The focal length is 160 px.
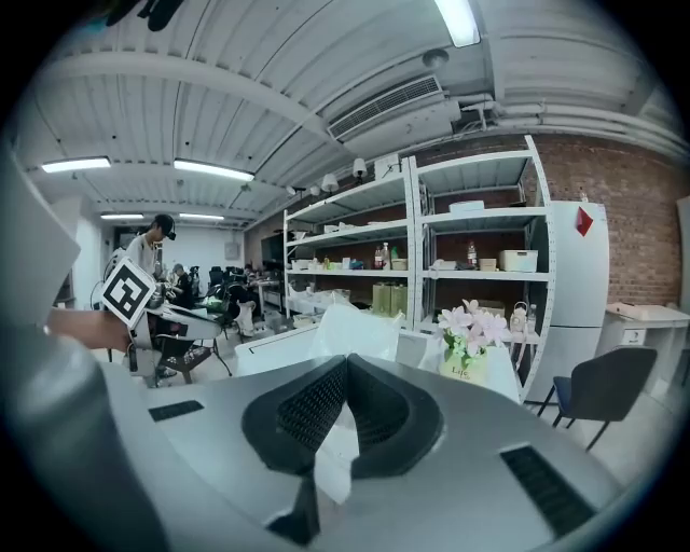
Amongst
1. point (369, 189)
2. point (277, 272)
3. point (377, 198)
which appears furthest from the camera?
point (277, 272)

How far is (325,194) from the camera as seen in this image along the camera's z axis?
2690mm

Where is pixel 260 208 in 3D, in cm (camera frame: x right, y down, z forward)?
(-265.8, -211.3, 451.1)

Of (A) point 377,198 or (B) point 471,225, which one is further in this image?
(A) point 377,198

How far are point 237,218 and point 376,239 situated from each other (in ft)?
17.21

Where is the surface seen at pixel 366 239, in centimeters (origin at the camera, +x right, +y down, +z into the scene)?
(27.8, -50.9, 221.5)

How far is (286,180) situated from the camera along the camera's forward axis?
3035 millimetres

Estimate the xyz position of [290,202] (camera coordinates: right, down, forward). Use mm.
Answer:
(-1232, -1656, 3336)

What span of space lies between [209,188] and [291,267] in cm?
296.2

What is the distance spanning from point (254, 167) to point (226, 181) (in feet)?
3.24

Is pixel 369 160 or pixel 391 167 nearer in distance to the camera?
pixel 391 167

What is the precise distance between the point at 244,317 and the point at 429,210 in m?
2.80

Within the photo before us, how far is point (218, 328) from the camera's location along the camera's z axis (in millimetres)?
229

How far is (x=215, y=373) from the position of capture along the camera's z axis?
4.287ft

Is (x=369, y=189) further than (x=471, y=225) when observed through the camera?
Yes

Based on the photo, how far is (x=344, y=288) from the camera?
2548 millimetres

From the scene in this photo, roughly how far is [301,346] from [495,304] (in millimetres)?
1512

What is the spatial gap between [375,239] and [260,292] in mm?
2612

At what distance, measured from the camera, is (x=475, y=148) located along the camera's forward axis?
1244 millimetres

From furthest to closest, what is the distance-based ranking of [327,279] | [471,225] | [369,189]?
1. [327,279]
2. [369,189]
3. [471,225]

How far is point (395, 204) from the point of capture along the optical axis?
1881 mm

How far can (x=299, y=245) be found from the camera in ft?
7.91

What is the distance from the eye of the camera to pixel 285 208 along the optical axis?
3.60 meters
